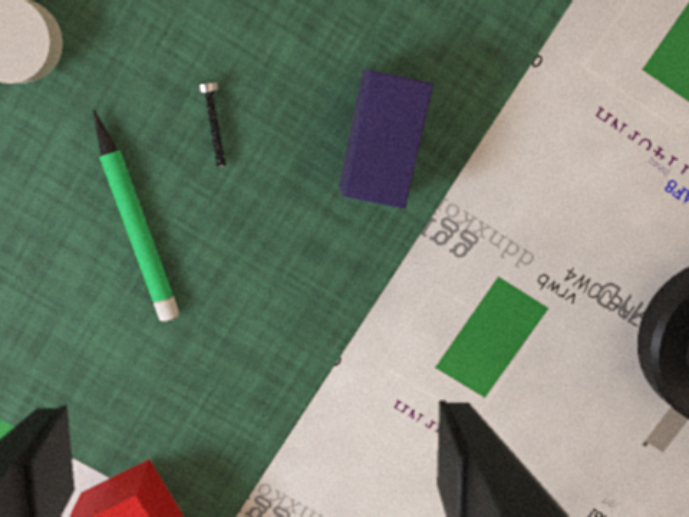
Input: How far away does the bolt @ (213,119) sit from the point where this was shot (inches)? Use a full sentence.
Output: Along the camera's viewing axis, the bolt @ (213,119) is 16.7 in out.
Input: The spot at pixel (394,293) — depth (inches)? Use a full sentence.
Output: The distance between the camera and the spot at pixel (394,293) comes out to 18.0 in.
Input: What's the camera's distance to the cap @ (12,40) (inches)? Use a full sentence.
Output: The distance between the lens and the cap @ (12,40) is 15.5 in.
